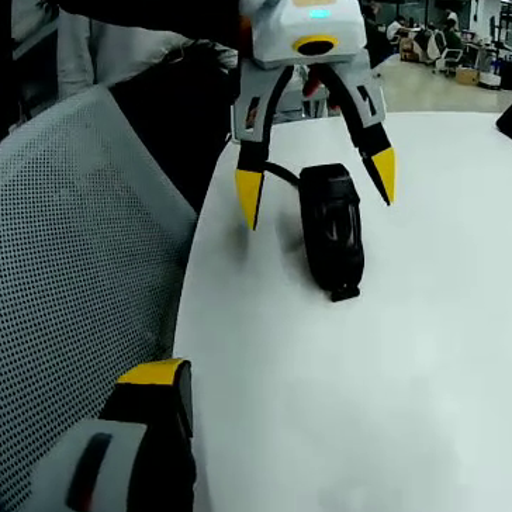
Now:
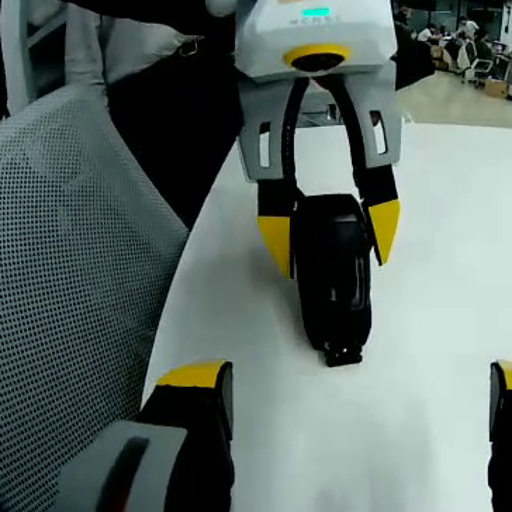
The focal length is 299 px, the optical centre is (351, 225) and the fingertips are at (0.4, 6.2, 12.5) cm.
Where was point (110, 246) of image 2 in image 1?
[125, 234]
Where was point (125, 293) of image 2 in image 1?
[138, 276]
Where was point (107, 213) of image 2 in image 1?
[122, 204]
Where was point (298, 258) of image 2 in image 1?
[303, 208]
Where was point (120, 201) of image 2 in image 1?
[134, 192]
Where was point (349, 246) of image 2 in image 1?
[343, 198]
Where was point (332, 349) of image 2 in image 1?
[335, 288]
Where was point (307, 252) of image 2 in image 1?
[310, 203]
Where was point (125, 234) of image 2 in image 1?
[139, 222]
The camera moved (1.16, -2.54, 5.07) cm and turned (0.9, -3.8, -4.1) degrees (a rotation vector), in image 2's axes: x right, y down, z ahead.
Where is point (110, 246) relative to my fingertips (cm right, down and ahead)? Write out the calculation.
Match in image 1: (125, 234)
Lens distortion: too large to triangulate
Depth by eye ≈ 20.1 cm
Right of the camera ≈ -21.4 cm
Down from the camera ≈ 1.9 cm
Offset = (right, down, depth) - fingertips = (-21.4, 1.9, 20.1) - (0.4, 6.2, 12.5) = (-21.8, -4.3, 7.6) cm
Would the fingertips close on that exact spot? no
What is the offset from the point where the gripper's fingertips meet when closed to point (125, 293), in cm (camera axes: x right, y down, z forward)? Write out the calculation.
Match in image 1: (138, 276)
Lens distortion: too large to triangulate
Depth by eye ≈ 20.2 cm
Right of the camera ≈ -19.8 cm
Down from the camera ≈ 5.9 cm
Offset = (right, down, depth) - fingertips = (-19.8, 5.9, 20.2) - (0.4, 6.2, 12.5) = (-20.2, -0.3, 7.7) cm
Would the fingertips close on that exact spot? no
